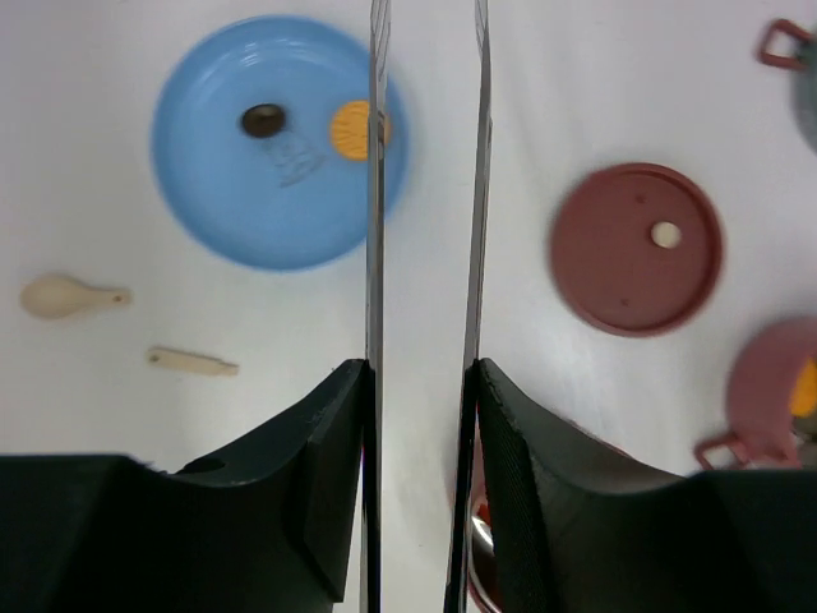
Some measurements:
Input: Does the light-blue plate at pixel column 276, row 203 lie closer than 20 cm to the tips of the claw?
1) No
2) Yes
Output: 1
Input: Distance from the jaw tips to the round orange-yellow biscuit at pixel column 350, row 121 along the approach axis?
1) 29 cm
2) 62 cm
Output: 1
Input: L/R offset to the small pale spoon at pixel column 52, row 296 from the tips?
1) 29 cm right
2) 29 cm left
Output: 2
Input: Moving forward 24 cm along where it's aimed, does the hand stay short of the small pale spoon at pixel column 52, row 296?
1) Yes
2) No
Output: 2
